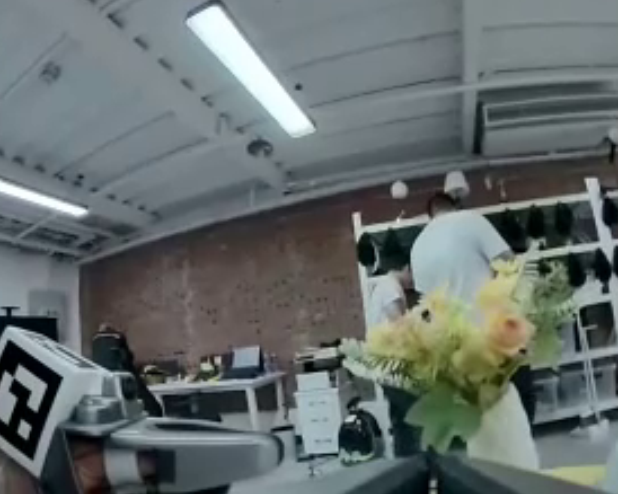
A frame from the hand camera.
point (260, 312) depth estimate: 382cm
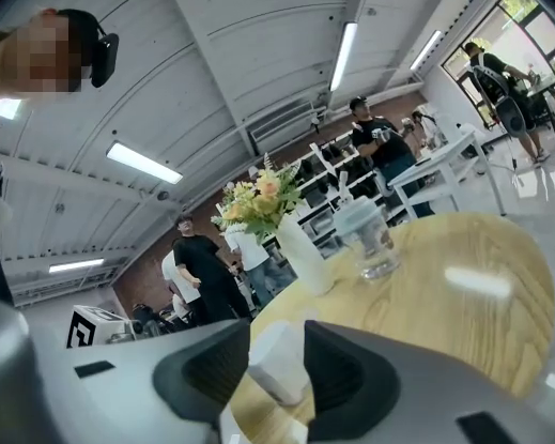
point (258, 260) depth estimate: 196cm
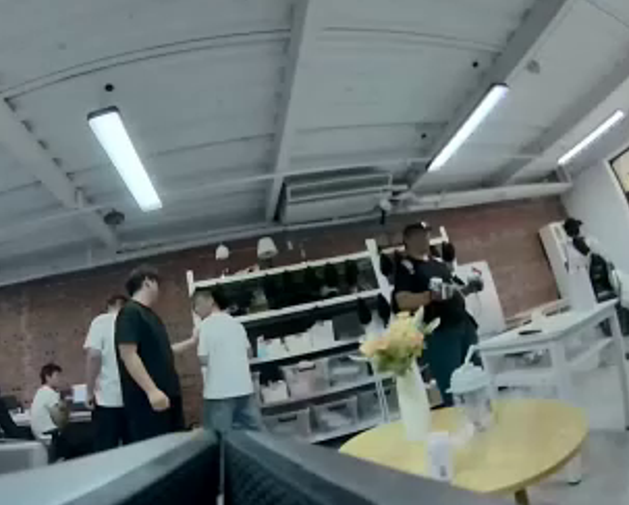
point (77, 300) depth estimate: 312cm
